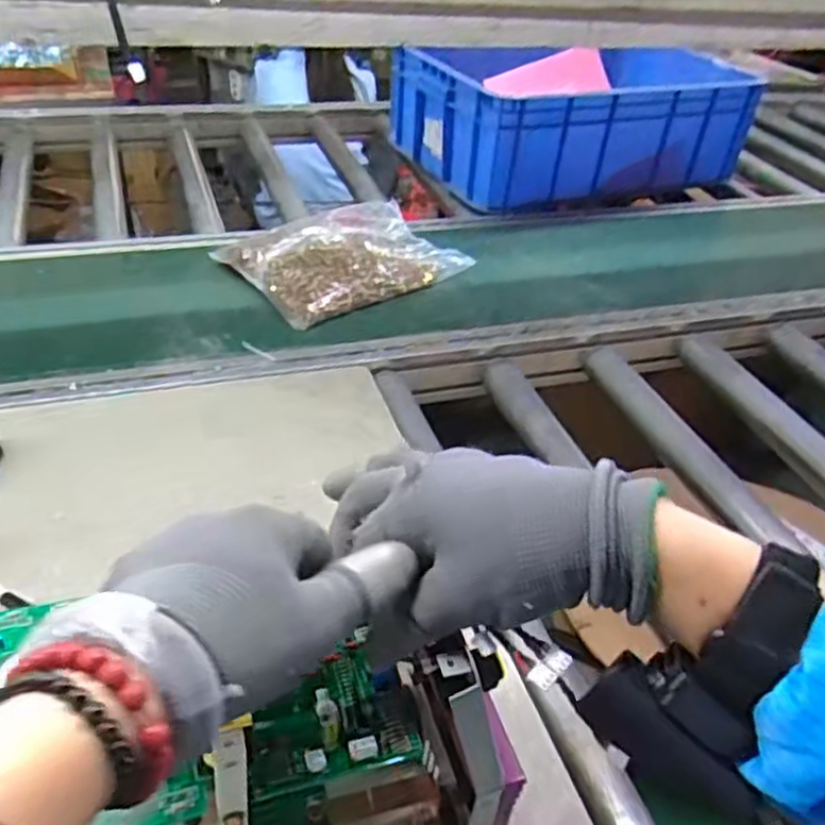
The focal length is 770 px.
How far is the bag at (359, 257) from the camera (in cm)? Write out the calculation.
Opposite edges: (212, 252), (474, 264)
Real size ≈ 36.9 cm
Size in pixels = √((474 - 212)² + (264 - 252)²) = 262 px
Depth = focal length · real size / size in pixels = 770 · 36.9 / 262 = 108.4 cm
